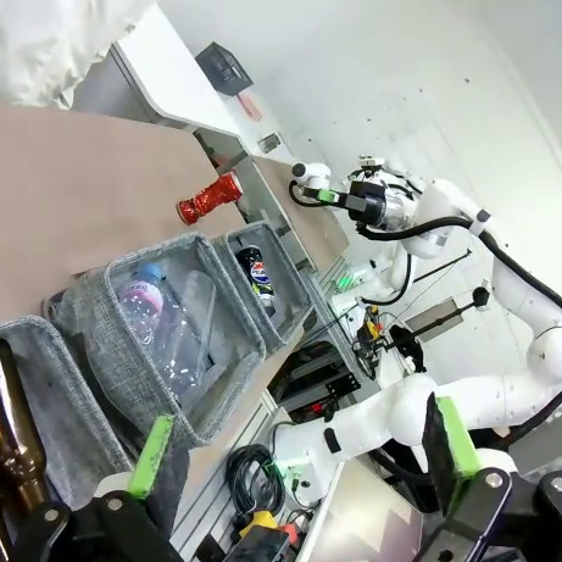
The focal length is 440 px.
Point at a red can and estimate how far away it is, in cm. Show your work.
Pixel: (207, 199)
Endpoints: (178, 214), (239, 183)
Span in the image = sqrt((239 - 178)**2 + (214 - 183)**2) = 68 px
Physical span ~ 13.0 cm
Depth = focal length * physical span / span in the image = 440 * 13.0 / 68 = 84.1 cm
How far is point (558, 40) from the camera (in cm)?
199.6
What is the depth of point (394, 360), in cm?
252.5
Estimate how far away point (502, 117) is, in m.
2.392
